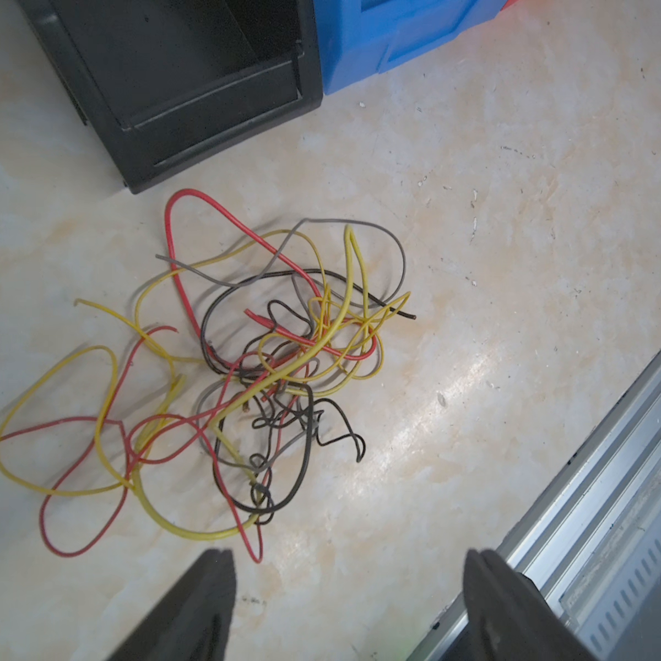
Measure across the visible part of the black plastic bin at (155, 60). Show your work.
Real span ≈ 12.2 cm
Edge pixels: (70, 96), (321, 96)
Apparent span = 321 - 70 = 251 px
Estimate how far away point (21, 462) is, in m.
0.186
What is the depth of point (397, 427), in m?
0.252
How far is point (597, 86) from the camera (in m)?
0.325
